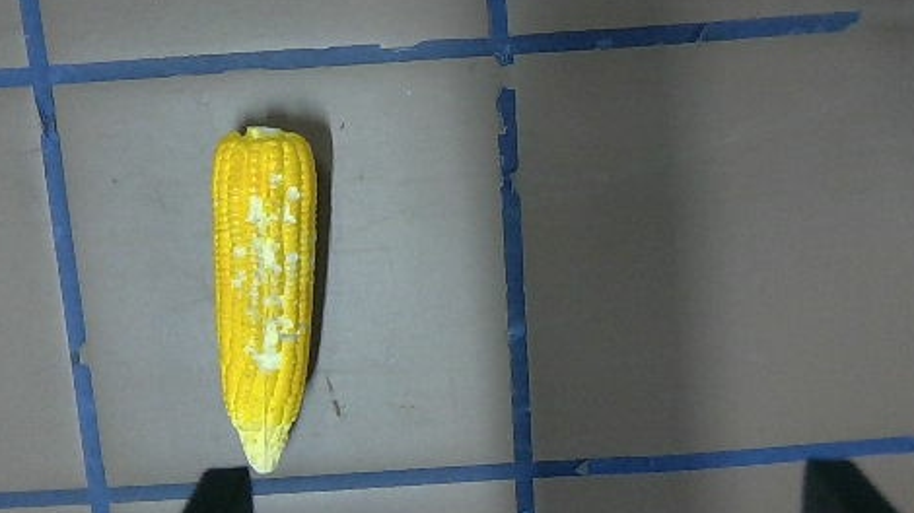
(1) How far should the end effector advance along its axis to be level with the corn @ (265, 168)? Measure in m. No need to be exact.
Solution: The corn @ (265, 168): 0.28 m.
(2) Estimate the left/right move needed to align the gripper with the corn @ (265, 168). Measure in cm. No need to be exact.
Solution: That's 10 cm left.
